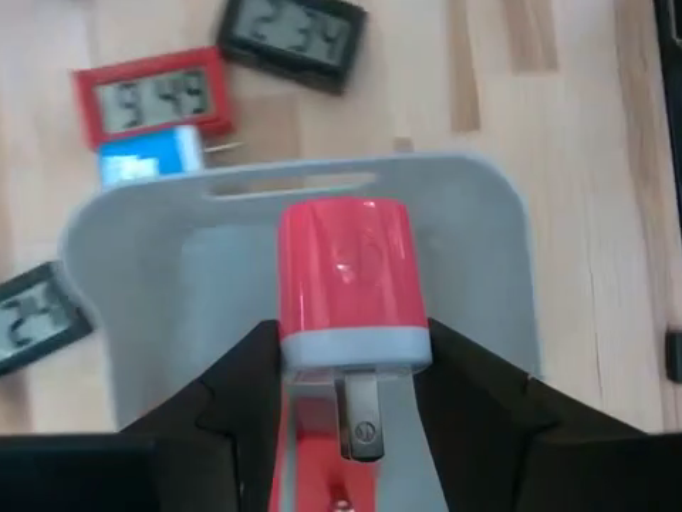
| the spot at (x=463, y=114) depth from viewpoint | 22.9 centimetres. |
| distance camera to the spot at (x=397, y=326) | 8.8 centimetres. |
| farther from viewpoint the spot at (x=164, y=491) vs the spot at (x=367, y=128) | The spot at (x=367, y=128). |
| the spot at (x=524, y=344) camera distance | 15.2 centimetres. |
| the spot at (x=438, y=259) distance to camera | 21.2 centimetres. |
